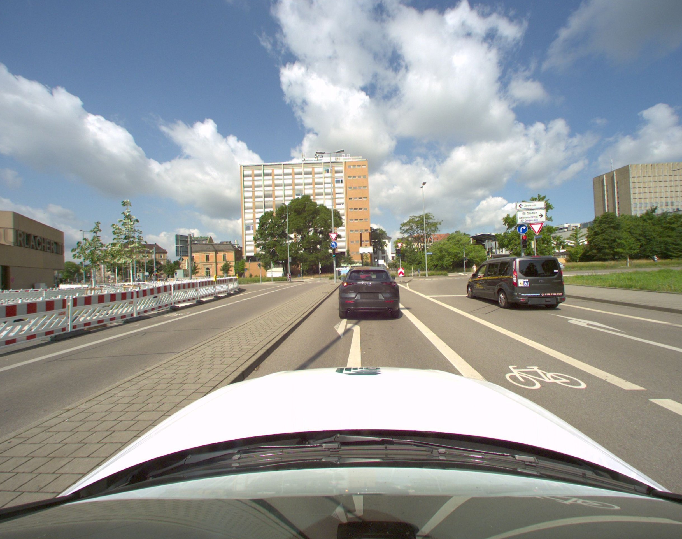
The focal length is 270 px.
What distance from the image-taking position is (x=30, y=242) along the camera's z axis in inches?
1091

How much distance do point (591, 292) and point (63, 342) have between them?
18.5 meters

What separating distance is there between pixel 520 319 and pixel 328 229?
59.0 m

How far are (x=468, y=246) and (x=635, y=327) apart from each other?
157ft

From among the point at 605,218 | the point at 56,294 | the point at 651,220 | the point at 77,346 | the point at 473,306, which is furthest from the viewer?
the point at 651,220

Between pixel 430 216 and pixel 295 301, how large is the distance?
7340 cm

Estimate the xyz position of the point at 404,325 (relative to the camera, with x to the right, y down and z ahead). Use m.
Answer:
(1.62, 1.40, 6.89)

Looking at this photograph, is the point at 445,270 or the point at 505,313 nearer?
the point at 505,313

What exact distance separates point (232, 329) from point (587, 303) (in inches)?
474

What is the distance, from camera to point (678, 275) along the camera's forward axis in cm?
1376

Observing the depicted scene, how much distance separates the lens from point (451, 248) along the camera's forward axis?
5142 centimetres

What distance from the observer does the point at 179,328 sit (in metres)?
7.83

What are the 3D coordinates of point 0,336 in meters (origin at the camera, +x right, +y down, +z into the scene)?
(-9.19, 1.77, 7.87)

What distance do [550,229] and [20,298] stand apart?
6947 centimetres

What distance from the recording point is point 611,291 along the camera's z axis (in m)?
11.5

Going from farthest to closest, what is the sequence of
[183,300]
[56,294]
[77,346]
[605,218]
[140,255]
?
1. [605,218]
2. [56,294]
3. [140,255]
4. [183,300]
5. [77,346]

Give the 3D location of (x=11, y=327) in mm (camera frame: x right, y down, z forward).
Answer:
(-9503, 1661, 8401)

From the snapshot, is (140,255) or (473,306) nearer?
(473,306)

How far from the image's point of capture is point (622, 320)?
22.1ft

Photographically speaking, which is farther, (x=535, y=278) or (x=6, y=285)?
(x=6, y=285)

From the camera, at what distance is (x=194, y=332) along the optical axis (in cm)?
697

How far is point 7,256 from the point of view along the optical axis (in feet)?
77.3

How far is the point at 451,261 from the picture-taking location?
51998mm
